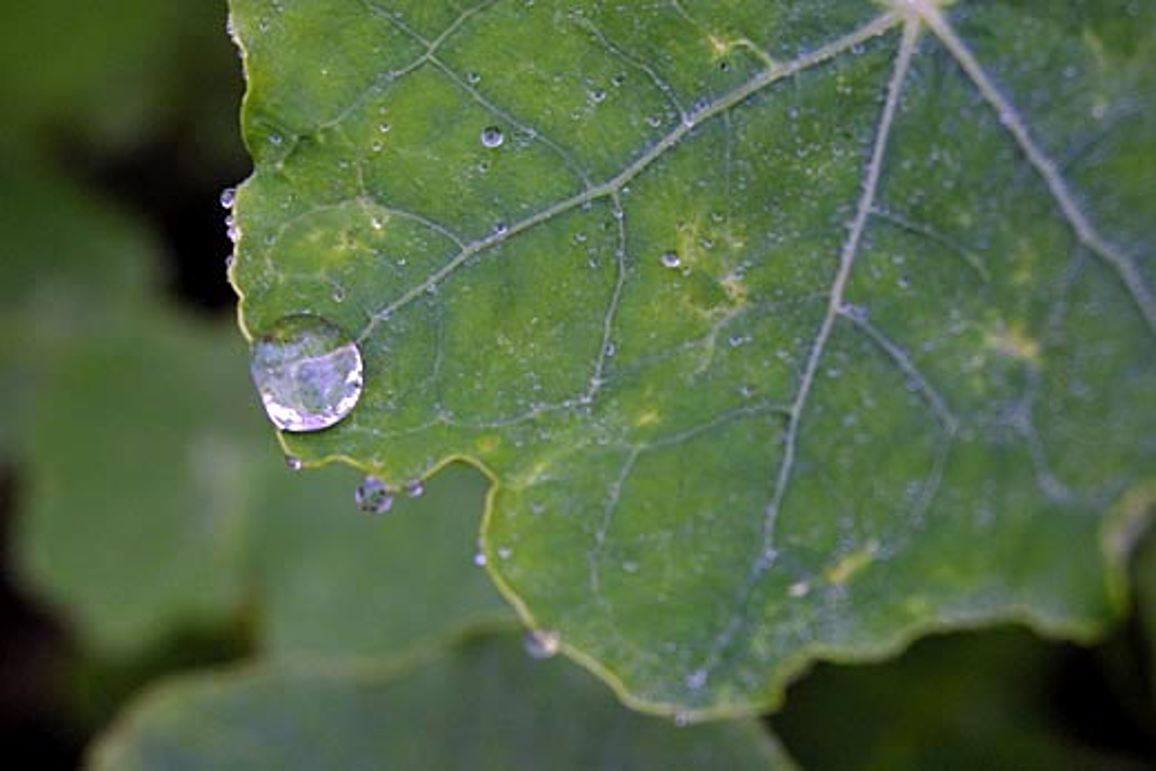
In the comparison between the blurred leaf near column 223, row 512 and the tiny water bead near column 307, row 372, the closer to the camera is the tiny water bead.
